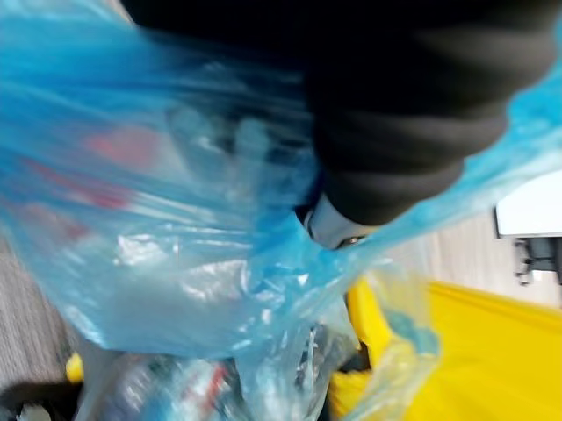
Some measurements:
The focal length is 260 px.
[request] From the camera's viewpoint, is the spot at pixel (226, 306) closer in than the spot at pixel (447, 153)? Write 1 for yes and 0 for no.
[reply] 0
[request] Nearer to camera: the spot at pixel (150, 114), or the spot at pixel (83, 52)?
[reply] The spot at pixel (83, 52).
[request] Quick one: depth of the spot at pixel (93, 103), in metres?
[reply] 0.141 m.
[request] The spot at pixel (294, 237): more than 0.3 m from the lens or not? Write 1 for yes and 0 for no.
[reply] 0
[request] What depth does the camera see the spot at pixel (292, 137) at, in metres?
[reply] 0.123 m.
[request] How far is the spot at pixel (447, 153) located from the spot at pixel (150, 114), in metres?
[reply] 0.150 m.
